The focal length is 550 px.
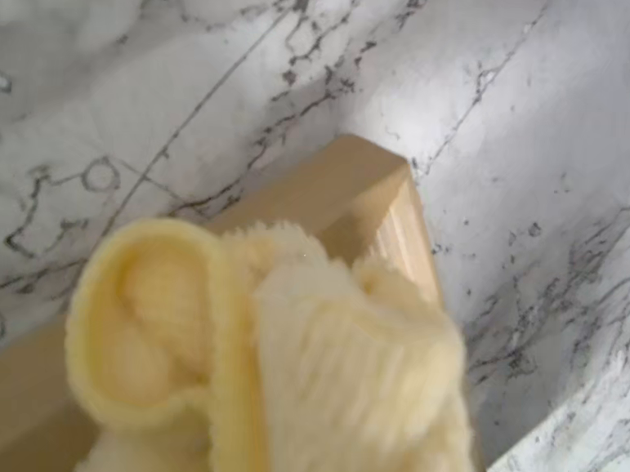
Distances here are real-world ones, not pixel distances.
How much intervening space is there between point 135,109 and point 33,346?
0.04 meters

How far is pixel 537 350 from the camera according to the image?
7.33 inches

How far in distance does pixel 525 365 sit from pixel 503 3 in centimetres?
10.8

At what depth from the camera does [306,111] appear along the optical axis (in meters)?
0.11

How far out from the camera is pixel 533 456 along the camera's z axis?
0.21 m

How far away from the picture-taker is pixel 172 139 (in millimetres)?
95

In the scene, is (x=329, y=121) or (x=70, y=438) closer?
(x=70, y=438)

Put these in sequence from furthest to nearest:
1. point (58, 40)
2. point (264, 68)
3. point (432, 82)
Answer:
point (432, 82) > point (264, 68) > point (58, 40)

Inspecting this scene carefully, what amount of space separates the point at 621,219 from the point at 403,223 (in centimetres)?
12.0

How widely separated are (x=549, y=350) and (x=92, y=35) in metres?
0.17

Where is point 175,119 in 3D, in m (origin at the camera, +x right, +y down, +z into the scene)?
(-0.025, -0.020, 0.095)

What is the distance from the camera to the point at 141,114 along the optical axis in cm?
9.1

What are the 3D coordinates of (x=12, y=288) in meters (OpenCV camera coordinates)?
(-0.051, 0.008, 0.090)

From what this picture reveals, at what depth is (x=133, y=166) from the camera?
0.307ft

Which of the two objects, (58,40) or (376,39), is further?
(376,39)

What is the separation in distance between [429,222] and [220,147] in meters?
0.06

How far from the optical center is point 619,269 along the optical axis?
197 mm

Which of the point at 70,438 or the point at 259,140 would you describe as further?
the point at 259,140

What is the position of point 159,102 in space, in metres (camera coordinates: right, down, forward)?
(-0.027, -0.022, 0.092)

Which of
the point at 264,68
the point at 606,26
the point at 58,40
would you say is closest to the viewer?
the point at 58,40

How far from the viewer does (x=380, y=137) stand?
12.1 cm

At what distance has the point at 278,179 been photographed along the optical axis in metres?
0.11
